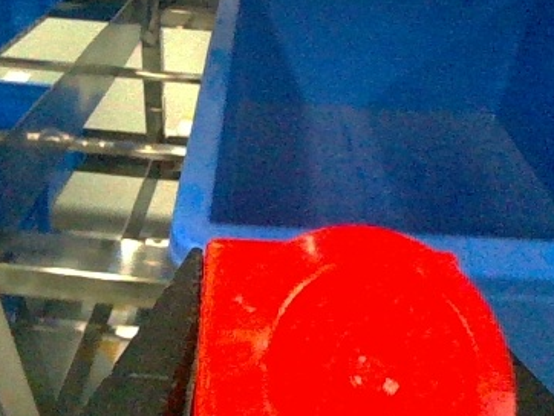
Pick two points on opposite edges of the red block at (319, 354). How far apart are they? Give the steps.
Actual size ≈ 3.3 cm
Endpoints: (196, 354), (508, 354)
Apparent size = 508 - 196 = 312 px
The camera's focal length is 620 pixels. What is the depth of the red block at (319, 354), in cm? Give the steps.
Distance from the camera = focal length · actual size / apparent size = 620 · 3.3 / 312 = 6.6 cm
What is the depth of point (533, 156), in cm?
64.9
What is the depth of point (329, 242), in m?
0.073
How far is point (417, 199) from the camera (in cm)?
59.7
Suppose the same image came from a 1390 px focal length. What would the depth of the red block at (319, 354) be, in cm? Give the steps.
Distance from the camera = focal length · actual size / apparent size = 1390 · 3.3 / 312 = 14.7 cm
